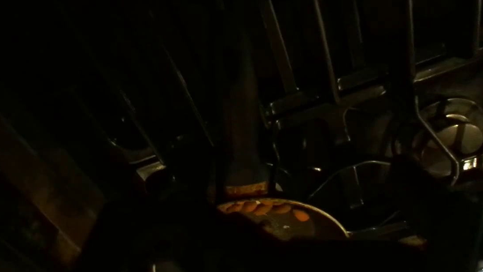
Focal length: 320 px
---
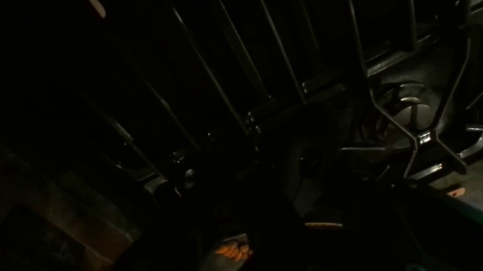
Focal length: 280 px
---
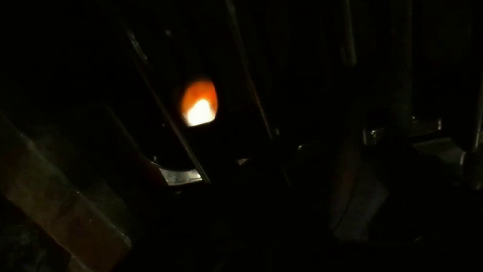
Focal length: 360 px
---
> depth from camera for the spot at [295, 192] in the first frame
The depth of the spot at [295, 192] in the first frame is 0.353 meters.
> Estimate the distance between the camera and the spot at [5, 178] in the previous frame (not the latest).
The estimated depth of the spot at [5, 178] in the previous frame (not the latest) from the camera is 0.285 meters.
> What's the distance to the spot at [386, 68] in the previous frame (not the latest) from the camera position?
The distance between the lens and the spot at [386, 68] in the previous frame (not the latest) is 0.292 meters.
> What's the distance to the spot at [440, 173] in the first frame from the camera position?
From where the picture was taken, the spot at [440, 173] in the first frame is about 0.363 meters away.
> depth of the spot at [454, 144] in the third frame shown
The picture puts the spot at [454, 144] in the third frame shown at a depth of 0.241 meters.
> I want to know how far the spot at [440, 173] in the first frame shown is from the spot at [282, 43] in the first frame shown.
The real-world distance between the spot at [440, 173] in the first frame shown and the spot at [282, 43] in the first frame shown is approximately 0.241 meters.
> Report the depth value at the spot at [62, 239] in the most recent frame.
From where the picture was taken, the spot at [62, 239] in the most recent frame is about 0.305 meters away.
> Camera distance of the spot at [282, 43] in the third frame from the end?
The camera sees the spot at [282, 43] in the third frame from the end at a depth of 0.270 meters.
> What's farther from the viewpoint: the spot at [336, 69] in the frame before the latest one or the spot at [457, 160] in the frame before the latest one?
Measured from the camera, the farther of the spot at [336, 69] in the frame before the latest one and the spot at [457, 160] in the frame before the latest one is the spot at [457, 160] in the frame before the latest one.
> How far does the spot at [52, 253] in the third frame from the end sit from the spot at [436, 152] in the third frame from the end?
From the spot at [436, 152] in the third frame from the end to the spot at [52, 253] in the third frame from the end it is 0.412 meters.
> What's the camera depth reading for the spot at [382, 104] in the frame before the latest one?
From where the picture was taken, the spot at [382, 104] in the frame before the latest one is about 0.344 meters away.
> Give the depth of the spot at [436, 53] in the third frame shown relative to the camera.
The picture puts the spot at [436, 53] in the third frame shown at a depth of 0.198 meters.
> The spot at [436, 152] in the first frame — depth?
From the lens, the spot at [436, 152] in the first frame is about 0.347 meters away.
